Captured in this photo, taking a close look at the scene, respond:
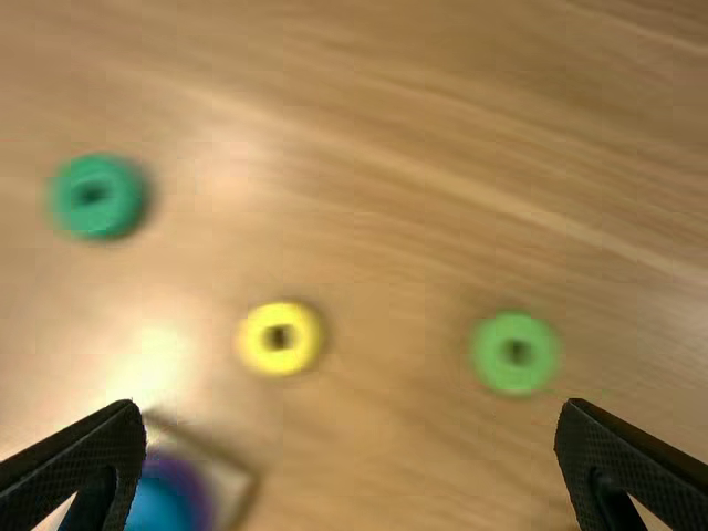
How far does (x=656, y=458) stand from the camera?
0.065 m

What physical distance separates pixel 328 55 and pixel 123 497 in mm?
313

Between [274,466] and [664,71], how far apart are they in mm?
406

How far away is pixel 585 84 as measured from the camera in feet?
1.060

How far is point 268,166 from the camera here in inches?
12.05

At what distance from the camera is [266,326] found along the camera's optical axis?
0.273m

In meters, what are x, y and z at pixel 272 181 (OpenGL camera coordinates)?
(-0.052, 0.061, -0.304)

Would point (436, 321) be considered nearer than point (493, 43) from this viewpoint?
Yes

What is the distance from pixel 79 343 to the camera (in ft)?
0.929

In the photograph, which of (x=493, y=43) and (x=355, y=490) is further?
(x=493, y=43)

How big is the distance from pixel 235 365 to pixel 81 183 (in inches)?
6.23

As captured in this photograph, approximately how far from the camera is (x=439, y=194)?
0.306m

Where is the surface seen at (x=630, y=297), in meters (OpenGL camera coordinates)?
(0.198, -0.021, -0.298)

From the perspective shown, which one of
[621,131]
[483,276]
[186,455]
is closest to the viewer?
[186,455]

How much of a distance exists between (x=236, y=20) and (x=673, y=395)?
0.413m

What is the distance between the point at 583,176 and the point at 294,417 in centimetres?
26.6

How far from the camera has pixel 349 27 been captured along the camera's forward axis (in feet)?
1.067

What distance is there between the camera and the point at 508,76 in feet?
1.057

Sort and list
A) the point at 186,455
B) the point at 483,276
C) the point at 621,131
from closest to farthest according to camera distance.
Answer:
the point at 186,455
the point at 483,276
the point at 621,131

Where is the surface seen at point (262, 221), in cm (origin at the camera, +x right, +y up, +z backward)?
(-5.9, 3.2, -30.0)

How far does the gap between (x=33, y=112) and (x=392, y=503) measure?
14.56 inches

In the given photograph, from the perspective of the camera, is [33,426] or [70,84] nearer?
[33,426]

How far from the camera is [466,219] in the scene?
0.304m
